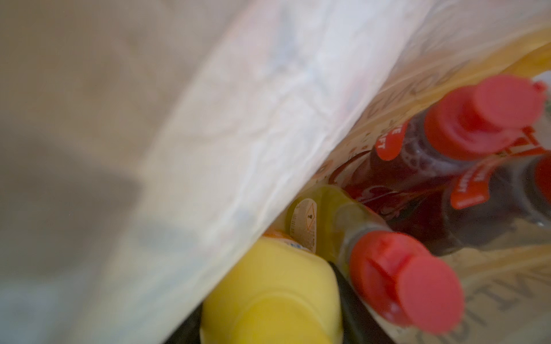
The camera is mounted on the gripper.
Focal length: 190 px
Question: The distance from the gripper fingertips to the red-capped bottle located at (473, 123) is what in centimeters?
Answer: approximately 11.2 cm

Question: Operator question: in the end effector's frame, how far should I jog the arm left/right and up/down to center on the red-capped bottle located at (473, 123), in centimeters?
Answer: 8.8 cm to the right, then 6.5 cm up

